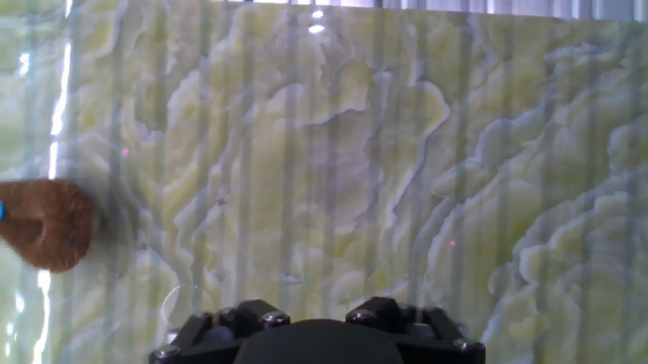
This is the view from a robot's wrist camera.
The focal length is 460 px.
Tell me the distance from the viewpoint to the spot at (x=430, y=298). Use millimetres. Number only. 425
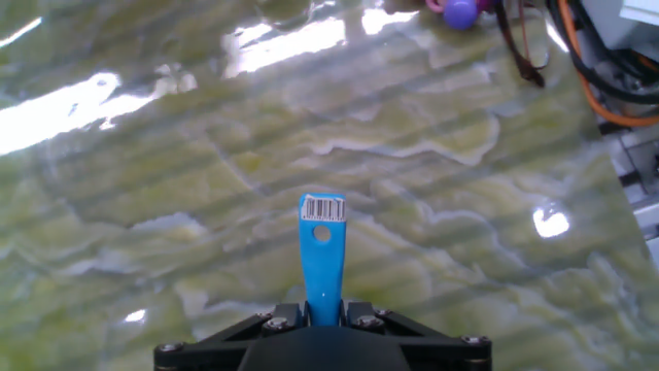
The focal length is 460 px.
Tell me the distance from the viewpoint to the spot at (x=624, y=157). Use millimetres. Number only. 336
